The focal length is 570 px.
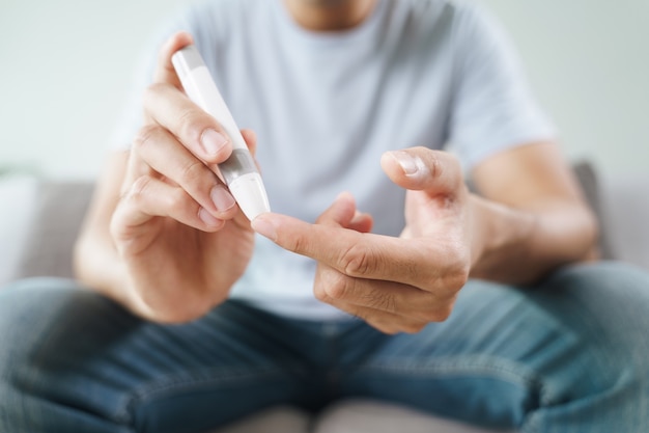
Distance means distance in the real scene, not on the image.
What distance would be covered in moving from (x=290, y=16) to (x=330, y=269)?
16.3 inches

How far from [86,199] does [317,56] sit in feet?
1.48

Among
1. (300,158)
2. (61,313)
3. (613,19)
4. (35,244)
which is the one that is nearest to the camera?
(61,313)

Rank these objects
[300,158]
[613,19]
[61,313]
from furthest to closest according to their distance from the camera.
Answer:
1. [613,19]
2. [300,158]
3. [61,313]

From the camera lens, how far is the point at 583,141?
1.05 meters

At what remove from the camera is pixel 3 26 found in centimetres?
105

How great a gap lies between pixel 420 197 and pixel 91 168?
3.02 feet

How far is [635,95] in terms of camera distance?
1.03 meters

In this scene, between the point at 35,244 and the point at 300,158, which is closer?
the point at 300,158

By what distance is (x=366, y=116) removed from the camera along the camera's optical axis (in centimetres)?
58

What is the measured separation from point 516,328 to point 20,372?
0.39m

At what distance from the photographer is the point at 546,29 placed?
1.01 meters

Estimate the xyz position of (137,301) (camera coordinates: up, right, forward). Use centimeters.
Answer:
(-7, -15, 46)

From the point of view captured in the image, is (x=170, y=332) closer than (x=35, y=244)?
Yes

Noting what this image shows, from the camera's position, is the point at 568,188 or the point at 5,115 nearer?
the point at 568,188

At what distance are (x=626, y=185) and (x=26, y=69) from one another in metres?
1.09

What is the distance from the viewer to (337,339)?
0.54 m

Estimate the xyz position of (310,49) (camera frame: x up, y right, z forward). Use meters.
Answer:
(0.18, -0.01, 0.60)

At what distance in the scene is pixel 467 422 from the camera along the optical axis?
1.72 feet

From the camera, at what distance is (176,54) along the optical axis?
328mm

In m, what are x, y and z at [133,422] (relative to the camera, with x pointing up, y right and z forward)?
(-0.17, -0.16, 0.47)

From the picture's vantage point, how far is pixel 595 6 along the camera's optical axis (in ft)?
3.28

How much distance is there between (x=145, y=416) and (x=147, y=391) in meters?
0.02
